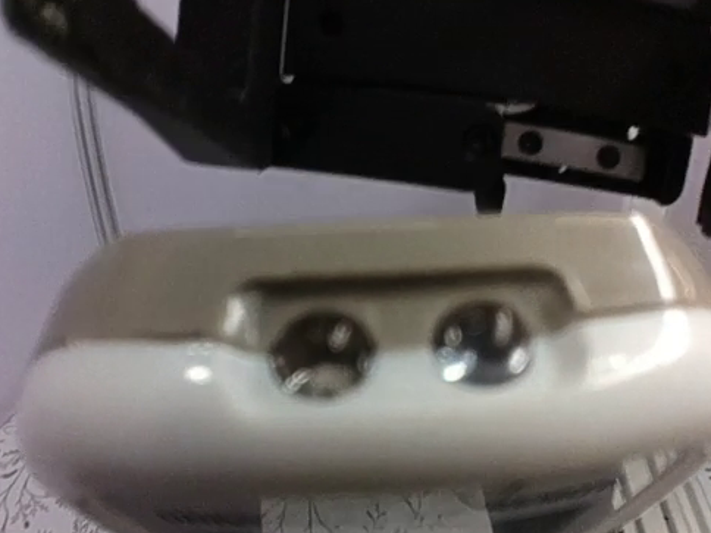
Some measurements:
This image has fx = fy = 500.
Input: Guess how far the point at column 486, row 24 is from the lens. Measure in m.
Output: 0.096 meters
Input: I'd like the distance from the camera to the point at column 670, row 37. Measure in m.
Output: 0.087 meters
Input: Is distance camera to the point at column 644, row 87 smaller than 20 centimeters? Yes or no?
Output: yes
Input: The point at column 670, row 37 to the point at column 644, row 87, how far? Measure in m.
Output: 0.014 meters
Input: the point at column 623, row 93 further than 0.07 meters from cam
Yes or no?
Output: yes
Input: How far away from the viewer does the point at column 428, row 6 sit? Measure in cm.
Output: 9.7 centimeters
